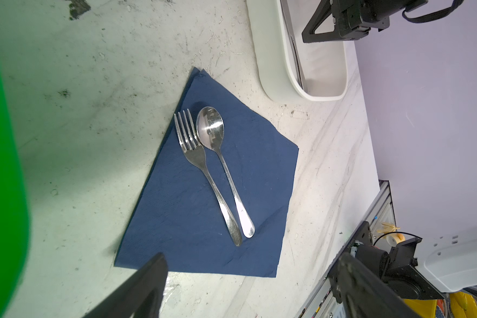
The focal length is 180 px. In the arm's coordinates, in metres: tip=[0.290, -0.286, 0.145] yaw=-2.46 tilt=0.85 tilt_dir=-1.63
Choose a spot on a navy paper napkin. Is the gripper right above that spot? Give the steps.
Navy paper napkin: pixel (177, 225)
Where the gripper would land: (180, 224)
Offset right in the image ~ -0.002 m
Offset up in the image ~ -0.001 m
Image right, in the arm's axes = (cos(yaw), sin(yaw)) = (cos(-2.46), sin(-2.46)) = (-0.777, -0.630)
Image up, in the arm's axes = (-sin(yaw), cos(yaw)) = (0.630, -0.777)
Move = offset right * image right + offset up * image up = -0.002 * (-0.777, -0.630) + (-0.001) * (0.630, -0.777) = (0.001, 0.002) m
Goal = tip + move = (0.290, -0.286) + (0.001, 0.002) = (0.291, -0.284) m
Distance to move = sqrt(0.001**2 + 0.002**2) = 0.002 m
Lined up (within 0.02 m)? 0.002 < 0.02, so yes
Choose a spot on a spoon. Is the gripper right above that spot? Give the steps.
Spoon: pixel (210, 123)
Where the gripper would land: (180, 224)
Offset right in the image ~ 0.022 m
Offset up in the image ~ 0.100 m
Image right, in the arm's axes = (cos(yaw), sin(yaw)) = (cos(-2.46), sin(-2.46)) = (-0.777, -0.630)
Image up, in the arm's axes = (-sin(yaw), cos(yaw)) = (0.630, -0.777)
Move = offset right * image right + offset up * image up = 0.022 * (-0.777, -0.630) + 0.100 * (0.630, -0.777) = (0.046, -0.092) m
Goal = tip + move = (0.290, -0.286) + (0.046, -0.092) = (0.336, -0.378) m
Distance to move = sqrt(0.046**2 + (-0.092)**2) = 0.103 m
Lined up (within 0.02 m)? 0.103 >= 0.02, so no
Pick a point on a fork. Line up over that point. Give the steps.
Fork: pixel (192, 147)
Where the gripper would land: (180, 224)
Offset right in the image ~ 0.008 m
Offset up in the image ~ 0.077 m
Image right, in the arm's axes = (cos(yaw), sin(yaw)) = (cos(-2.46), sin(-2.46)) = (-0.777, -0.630)
Image up, in the arm's axes = (-sin(yaw), cos(yaw)) = (0.630, -0.777)
Move = offset right * image right + offset up * image up = 0.008 * (-0.777, -0.630) + 0.077 * (0.630, -0.777) = (0.042, -0.065) m
Goal = tip + move = (0.290, -0.286) + (0.042, -0.065) = (0.332, -0.351) m
Distance to move = sqrt(0.042**2 + (-0.065)**2) = 0.077 m
Lined up already (within 0.02 m)? 0.077 >= 0.02, so no
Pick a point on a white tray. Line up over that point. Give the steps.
White tray: pixel (322, 57)
Where the gripper would land: (180, 224)
Offset right in the image ~ 0.221 m
Offset up in the image ~ 0.247 m
Image right, in the arm's axes = (cos(yaw), sin(yaw)) = (cos(-2.46), sin(-2.46)) = (-0.777, -0.630)
Image up, in the arm's axes = (-sin(yaw), cos(yaw)) = (0.630, -0.777)
Move = offset right * image right + offset up * image up = 0.221 * (-0.777, -0.630) + 0.247 * (0.630, -0.777) = (-0.016, -0.331) m
Goal = tip + move = (0.290, -0.286) + (-0.016, -0.331) = (0.274, -0.617) m
Distance to move = sqrt((-0.016)**2 + (-0.331)**2) = 0.331 m
Lined up already (within 0.02 m)? 0.331 >= 0.02, so no
